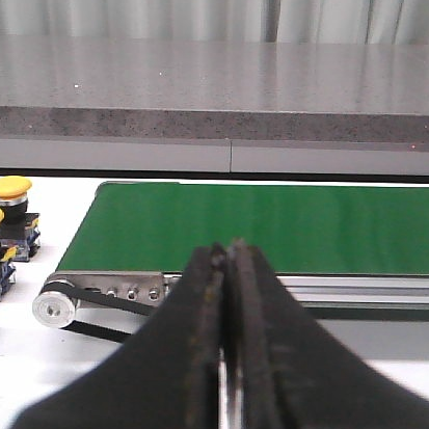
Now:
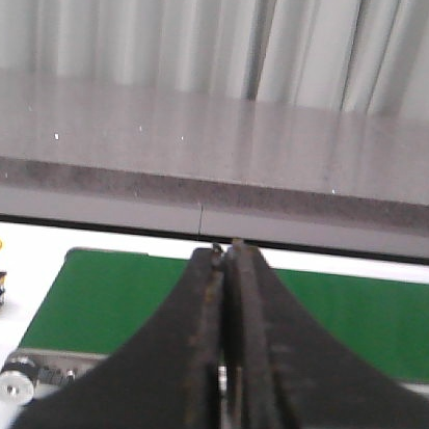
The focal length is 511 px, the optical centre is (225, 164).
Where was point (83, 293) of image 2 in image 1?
[117, 221]
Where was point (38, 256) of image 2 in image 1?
[71, 201]
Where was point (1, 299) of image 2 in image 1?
[37, 242]
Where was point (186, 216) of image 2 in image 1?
[215, 153]
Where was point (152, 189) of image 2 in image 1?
[177, 127]
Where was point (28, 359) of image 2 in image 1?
[67, 280]
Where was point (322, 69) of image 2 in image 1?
[343, 0]
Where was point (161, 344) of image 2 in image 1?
on the gripper
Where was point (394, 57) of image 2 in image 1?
out of view
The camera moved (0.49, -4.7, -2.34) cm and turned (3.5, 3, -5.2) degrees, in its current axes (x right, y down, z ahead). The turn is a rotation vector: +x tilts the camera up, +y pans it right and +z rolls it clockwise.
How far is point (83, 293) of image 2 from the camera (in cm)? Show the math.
Same point in image 1: (117, 221)
Lens distortion: small
Corrected for the turn = (117, 221) rotated by (-3.5, -3, 5.2) degrees = (81, 242)
Parallax in y = 242 - 293 = -51 px
Pixels from centre = 242 - 164 = 78 px
Depth = (focal length * move down - pixels from centre * move ahead) / parallax = (511 * (-4.7) - 78 * (-2.34)) / (-51) = (-2401.7 - (-182.52)) / (-51) = -2219.18 / (-51) = 43.5 cm
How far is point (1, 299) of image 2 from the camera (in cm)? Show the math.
Same point in image 1: (37, 242)
Lens distortion: small
Corrected for the turn = (37, 242) rotated by (-3.5, -3, 5.2) degrees = (-4, 257)
Parallax in y = 257 - 299 = -42 px
Pixels from centre = 257 - 164 = 93 px
Depth = (focal length * move down - pixels from centre * move ahead) / parallax = (511 * (-4.7) - 93 * (-2.34)) / (-42) = (-2401.7 - (-217.62)) / (-42) = -2184.08 / (-42) = 52.0 cm
